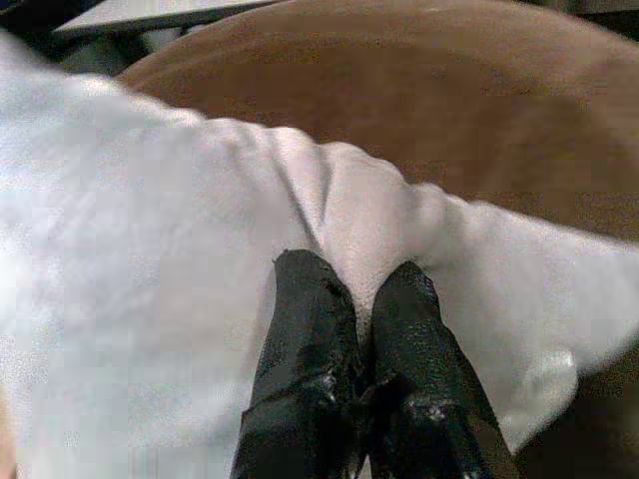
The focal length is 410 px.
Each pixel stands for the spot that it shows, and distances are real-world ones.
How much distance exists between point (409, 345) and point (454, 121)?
315mm

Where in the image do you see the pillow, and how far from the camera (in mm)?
(151, 249), 103 mm

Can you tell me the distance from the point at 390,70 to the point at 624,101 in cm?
18.5

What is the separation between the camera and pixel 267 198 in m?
0.113

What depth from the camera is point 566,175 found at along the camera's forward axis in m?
0.286

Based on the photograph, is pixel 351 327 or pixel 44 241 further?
pixel 44 241

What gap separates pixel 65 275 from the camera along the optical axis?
10.3 cm

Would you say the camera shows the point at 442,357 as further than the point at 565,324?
No

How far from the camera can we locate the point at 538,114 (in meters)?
0.303

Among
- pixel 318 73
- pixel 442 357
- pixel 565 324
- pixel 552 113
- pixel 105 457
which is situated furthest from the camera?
pixel 318 73

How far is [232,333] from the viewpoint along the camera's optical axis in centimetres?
9.5

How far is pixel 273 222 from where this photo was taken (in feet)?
0.356

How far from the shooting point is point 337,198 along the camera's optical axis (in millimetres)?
106

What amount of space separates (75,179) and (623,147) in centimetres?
31.5

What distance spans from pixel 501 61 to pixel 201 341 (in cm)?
33.7

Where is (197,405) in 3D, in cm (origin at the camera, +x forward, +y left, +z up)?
(9.0, 2.7, -3.8)

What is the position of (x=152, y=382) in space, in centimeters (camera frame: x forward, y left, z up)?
(9.3, 3.8, -3.4)

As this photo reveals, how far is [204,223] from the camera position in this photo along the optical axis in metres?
0.107
